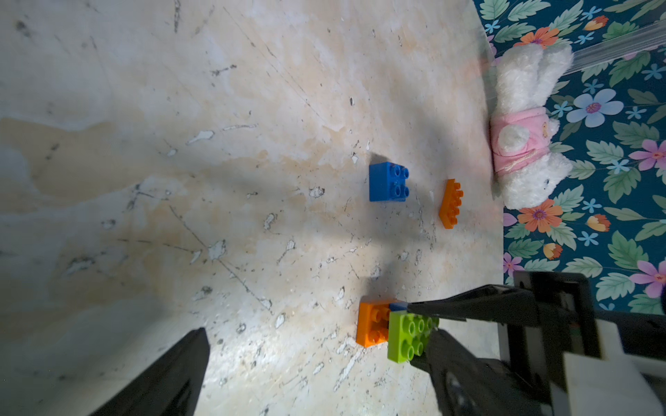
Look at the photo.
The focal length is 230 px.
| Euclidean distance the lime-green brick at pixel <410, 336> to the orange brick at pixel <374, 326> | 33 millimetres |
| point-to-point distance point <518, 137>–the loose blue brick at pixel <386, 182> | 426 millimetres |
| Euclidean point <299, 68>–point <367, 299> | 183 millimetres |
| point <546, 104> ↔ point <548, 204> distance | 265 millimetres |
